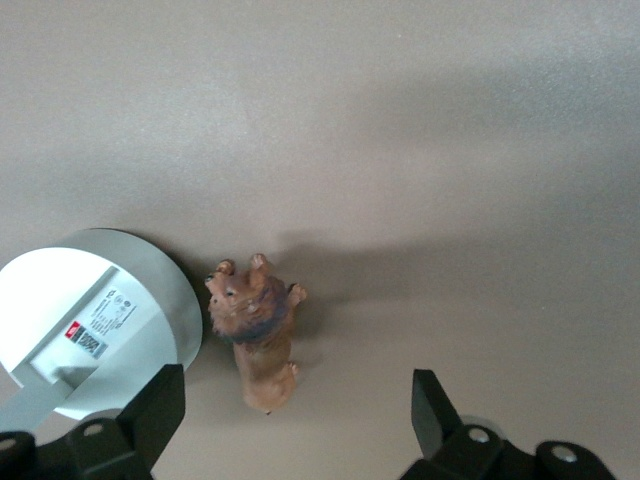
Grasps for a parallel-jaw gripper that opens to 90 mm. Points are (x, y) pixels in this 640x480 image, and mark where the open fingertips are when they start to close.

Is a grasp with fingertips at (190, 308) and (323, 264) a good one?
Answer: Yes

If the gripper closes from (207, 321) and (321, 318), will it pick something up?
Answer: Yes

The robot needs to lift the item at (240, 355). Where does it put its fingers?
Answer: [[216, 349], [317, 345]]

